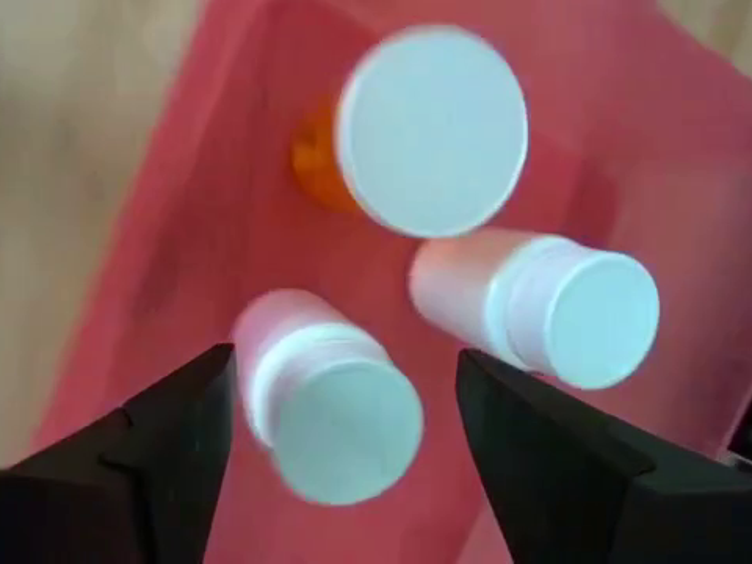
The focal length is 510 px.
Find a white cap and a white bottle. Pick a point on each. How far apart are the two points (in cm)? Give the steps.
White cap: at (433, 115), depth ≈ 11.2 cm
White bottle: at (547, 300), depth ≈ 12.5 cm
Offset across the image ≈ 5.2 cm
Depth offset = 12.5 - 11.2 = 1.3 cm
Distance = √(offset across the image² + depth offset²) = √(5.2² + 1.3²) = 5.4 cm
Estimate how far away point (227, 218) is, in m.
0.17
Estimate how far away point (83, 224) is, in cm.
16.0
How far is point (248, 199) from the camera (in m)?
0.17
